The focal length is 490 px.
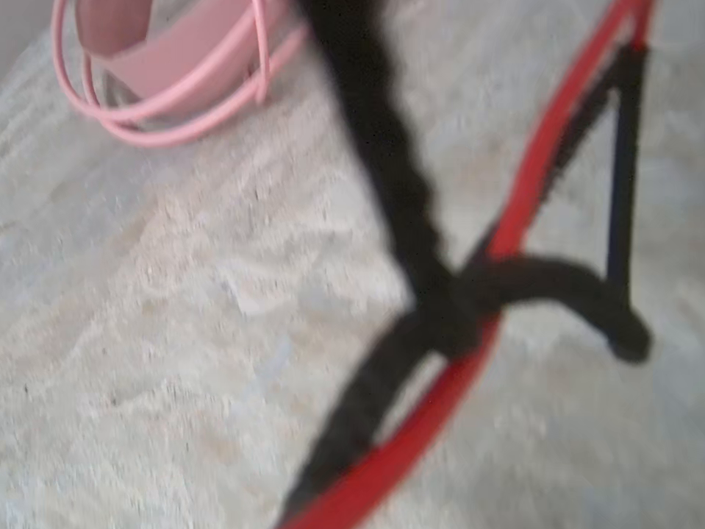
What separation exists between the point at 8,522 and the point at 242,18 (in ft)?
0.76

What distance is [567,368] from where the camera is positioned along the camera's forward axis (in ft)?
0.56

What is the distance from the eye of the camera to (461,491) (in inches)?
6.28

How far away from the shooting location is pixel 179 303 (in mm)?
221

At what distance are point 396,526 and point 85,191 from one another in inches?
9.46

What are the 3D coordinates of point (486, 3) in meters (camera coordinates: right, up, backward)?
(0.055, 0.105, -0.257)

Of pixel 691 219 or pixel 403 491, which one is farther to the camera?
pixel 691 219

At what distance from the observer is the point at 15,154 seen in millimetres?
312

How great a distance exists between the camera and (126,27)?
0.29 metres

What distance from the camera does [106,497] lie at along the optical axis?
0.602 ft

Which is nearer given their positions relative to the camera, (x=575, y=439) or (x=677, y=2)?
(x=575, y=439)

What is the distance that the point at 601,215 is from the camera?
19.5 cm

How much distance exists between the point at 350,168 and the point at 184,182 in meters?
0.09

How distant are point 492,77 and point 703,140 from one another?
0.08m

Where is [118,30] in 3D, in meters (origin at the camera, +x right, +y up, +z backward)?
(-0.134, 0.122, -0.283)

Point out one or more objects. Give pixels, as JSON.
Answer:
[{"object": "braided black cable", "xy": [376, 104]}]

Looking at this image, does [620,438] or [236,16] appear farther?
[236,16]

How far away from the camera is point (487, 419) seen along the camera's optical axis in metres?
0.17
